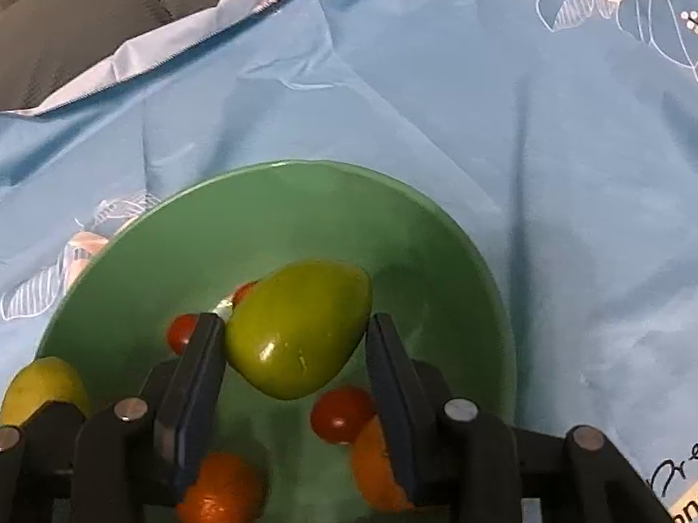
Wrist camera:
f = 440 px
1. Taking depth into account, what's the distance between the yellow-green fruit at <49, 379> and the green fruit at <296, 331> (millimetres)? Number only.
88
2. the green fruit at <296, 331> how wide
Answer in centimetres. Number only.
4.1
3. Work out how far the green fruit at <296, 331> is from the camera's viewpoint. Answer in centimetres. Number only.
10.3
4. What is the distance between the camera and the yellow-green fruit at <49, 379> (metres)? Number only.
0.121
